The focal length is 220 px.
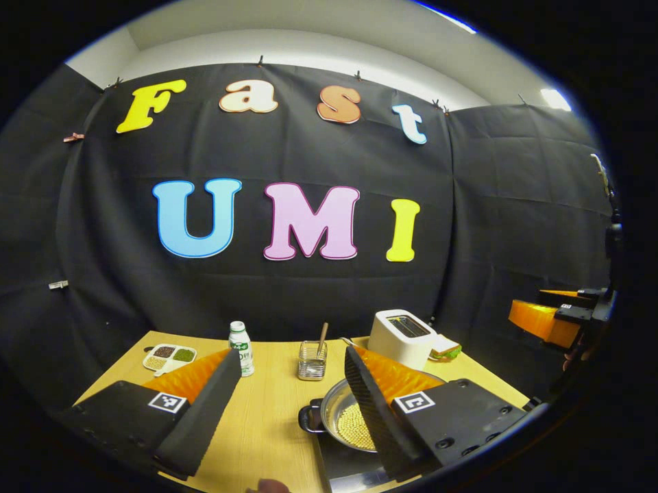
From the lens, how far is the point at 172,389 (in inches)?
2.43

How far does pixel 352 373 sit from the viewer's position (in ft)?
0.383

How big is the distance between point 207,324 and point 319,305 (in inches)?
17.42

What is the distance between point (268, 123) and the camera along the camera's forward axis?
669 millimetres

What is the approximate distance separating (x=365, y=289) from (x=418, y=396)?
801mm

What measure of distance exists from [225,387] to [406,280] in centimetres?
90.8

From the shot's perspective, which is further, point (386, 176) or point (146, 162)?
point (386, 176)

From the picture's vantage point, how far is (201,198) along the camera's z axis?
0.634 metres

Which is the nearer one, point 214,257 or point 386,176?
point 214,257

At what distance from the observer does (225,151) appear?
25.12 inches

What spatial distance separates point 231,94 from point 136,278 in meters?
0.900

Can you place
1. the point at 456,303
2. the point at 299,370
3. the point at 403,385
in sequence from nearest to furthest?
the point at 403,385, the point at 299,370, the point at 456,303

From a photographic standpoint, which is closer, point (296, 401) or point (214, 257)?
point (296, 401)

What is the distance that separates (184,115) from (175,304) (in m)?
0.836

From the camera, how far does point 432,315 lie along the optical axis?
3.251 ft

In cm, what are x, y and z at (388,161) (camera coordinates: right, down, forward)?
(25.7, -39.6, 82.6)

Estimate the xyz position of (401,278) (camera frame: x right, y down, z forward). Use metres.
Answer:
(0.317, 0.151, 0.898)

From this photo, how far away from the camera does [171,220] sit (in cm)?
60.4

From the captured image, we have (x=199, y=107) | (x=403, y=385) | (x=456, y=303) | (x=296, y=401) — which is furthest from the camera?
(x=456, y=303)

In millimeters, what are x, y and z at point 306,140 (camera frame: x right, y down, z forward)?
(-67, -447, 722)

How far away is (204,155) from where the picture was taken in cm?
61.5

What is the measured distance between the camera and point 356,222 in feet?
2.655

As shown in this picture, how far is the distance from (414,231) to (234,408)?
93.8 centimetres
